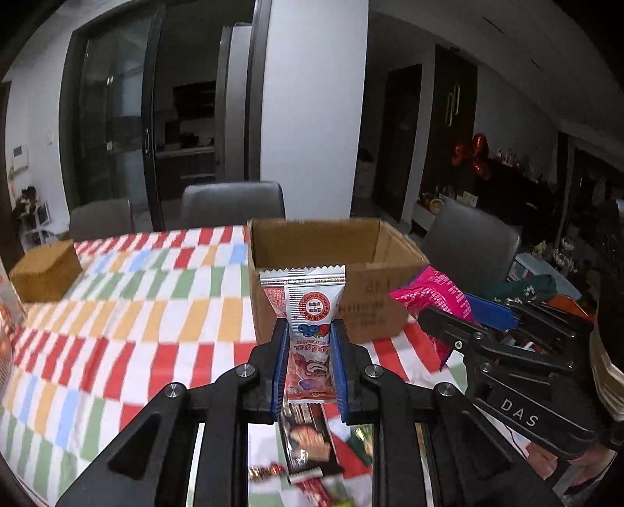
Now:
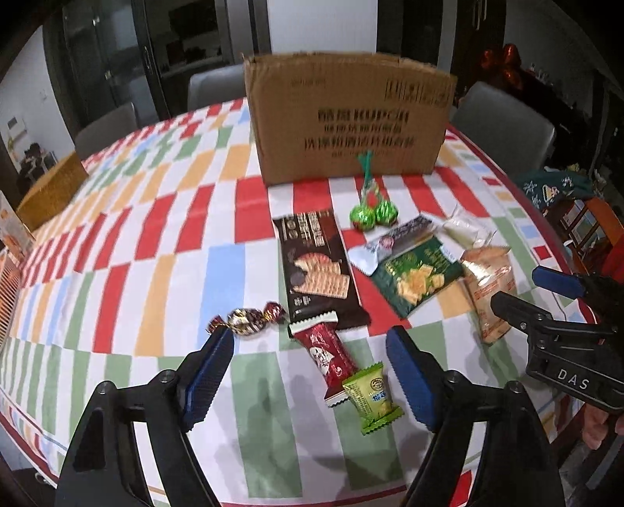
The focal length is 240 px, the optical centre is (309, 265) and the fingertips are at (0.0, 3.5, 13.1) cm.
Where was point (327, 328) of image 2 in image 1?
[316, 481]
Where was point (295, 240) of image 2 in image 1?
[289, 417]
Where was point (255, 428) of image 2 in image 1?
out of view
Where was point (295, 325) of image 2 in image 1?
[292, 476]
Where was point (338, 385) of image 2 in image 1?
out of view
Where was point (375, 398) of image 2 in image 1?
out of view
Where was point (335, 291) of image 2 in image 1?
[321, 456]
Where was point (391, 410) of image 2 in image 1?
out of view
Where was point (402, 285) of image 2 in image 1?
[368, 445]
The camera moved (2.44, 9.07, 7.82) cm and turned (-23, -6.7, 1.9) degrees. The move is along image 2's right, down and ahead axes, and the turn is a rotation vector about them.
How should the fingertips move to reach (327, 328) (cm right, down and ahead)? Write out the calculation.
Match in image 1: (316, 481)
Lens distortion: too large to triangulate
Depth by eye ≈ 16.2 cm
Right of the camera ≈ 1.3 cm
Down from the camera ≈ 4.4 cm
From the fingertips = (right, down, depth) − fingertips = (1.3, 4.4, 16.2) − (0.0, 3.5, 13.1) = (1.3, 0.9, 3.1) cm
Between the fingers? no
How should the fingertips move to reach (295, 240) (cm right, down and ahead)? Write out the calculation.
Match in image 1: (289, 417)
Lens distortion: too large to triangulate
Depth by eye ≈ 21.1 cm
Right of the camera = (x − centre x) × depth / focal length = (295 − 309) × 21.1 / 240 = -1.2 cm
Down from the camera = (y − centre y) × depth / focal length = (240 − 265) × 21.1 / 240 = -2.2 cm
From the fingertips = (right, down, depth) − fingertips = (-1.2, -2.2, 21.1) − (0.0, 3.5, 13.1) = (-1.2, -5.7, 8.0) cm
Between the fingers? no
